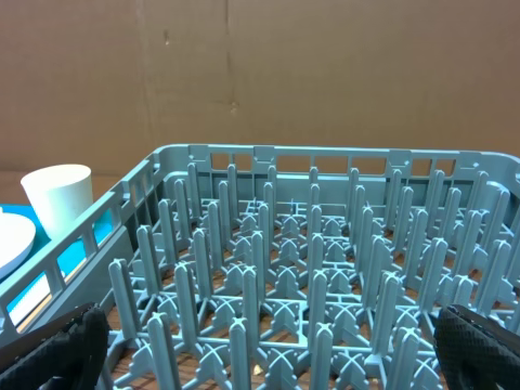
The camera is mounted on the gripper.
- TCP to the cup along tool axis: 0.306 meters
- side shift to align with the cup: Left: 0.257 meters
